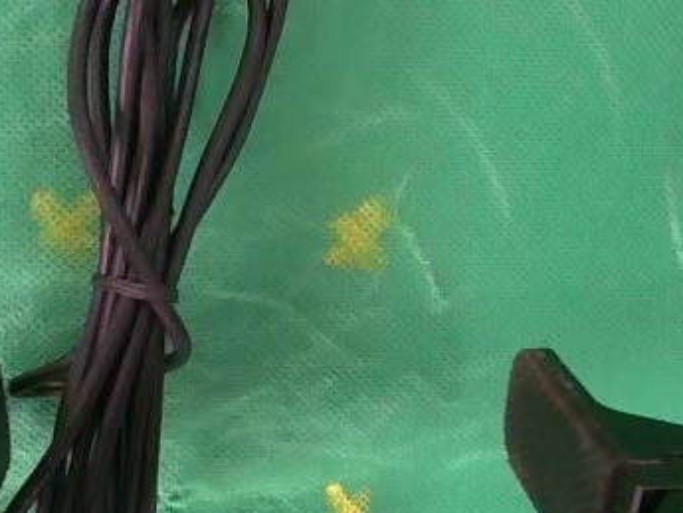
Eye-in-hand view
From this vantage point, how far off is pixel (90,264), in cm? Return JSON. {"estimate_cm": 15.1}
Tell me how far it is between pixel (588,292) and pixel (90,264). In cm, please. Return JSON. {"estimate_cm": 10.2}
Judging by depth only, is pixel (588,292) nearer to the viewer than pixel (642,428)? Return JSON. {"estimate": false}
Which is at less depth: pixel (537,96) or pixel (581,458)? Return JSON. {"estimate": "pixel (581,458)"}
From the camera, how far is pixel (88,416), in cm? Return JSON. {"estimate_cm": 14.6}
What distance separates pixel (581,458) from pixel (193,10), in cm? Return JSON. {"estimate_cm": 9.4}
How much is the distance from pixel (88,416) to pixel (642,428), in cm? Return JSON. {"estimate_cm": 8.8}
